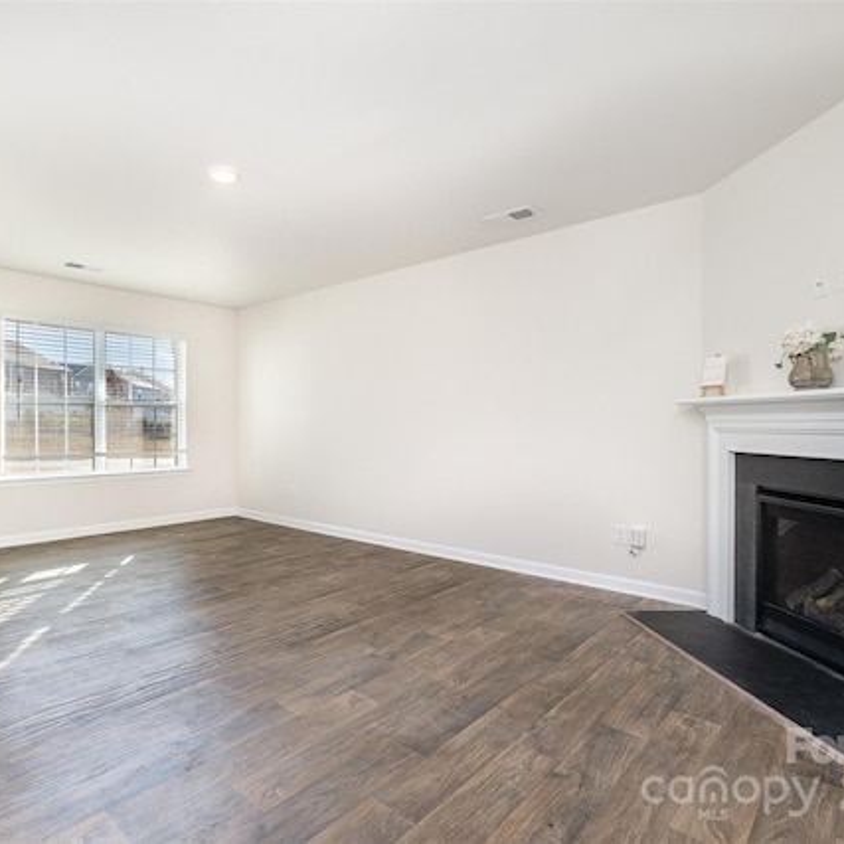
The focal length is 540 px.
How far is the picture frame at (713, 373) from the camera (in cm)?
306.8
